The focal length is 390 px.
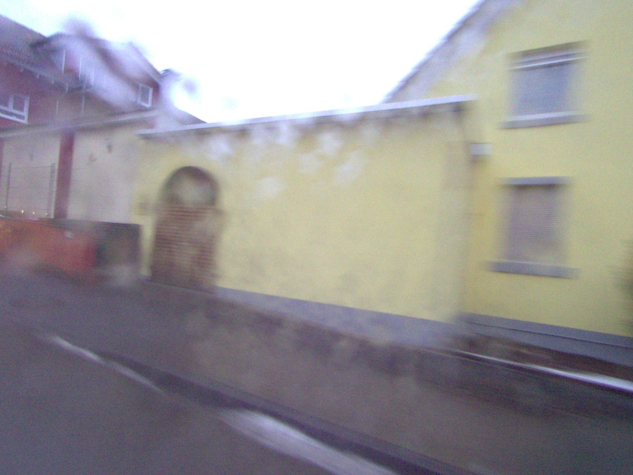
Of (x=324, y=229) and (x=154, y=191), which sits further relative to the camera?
(x=154, y=191)

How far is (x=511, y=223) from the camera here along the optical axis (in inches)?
294

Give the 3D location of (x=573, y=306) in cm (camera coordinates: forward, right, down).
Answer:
(684, 445, 115)

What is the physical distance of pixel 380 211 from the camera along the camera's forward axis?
6.70 m

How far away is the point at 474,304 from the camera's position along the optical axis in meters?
7.66

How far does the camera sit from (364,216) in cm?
683

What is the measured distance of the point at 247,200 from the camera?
7.98 meters

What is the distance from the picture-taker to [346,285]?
6.90 m

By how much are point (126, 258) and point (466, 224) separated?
25.3 ft

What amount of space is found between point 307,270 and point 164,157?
456 cm

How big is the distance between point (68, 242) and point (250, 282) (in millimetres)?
4282

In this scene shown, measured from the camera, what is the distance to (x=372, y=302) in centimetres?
666

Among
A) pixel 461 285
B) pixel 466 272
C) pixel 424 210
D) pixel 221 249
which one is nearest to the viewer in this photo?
pixel 424 210

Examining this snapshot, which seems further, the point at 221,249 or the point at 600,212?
the point at 221,249

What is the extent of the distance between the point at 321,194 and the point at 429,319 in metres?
2.81

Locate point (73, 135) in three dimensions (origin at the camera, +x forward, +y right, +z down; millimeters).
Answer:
(11931, -7509, -3010)

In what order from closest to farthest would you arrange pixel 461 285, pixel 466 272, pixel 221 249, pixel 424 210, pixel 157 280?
pixel 424 210, pixel 461 285, pixel 466 272, pixel 221 249, pixel 157 280

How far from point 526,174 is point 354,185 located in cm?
324

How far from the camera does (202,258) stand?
8338 millimetres

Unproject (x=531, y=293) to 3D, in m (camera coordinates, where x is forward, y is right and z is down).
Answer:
(7.17, 3.89, 0.98)

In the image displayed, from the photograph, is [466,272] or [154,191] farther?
[154,191]

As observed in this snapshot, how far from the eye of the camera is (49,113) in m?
17.3

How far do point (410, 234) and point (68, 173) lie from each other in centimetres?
1082
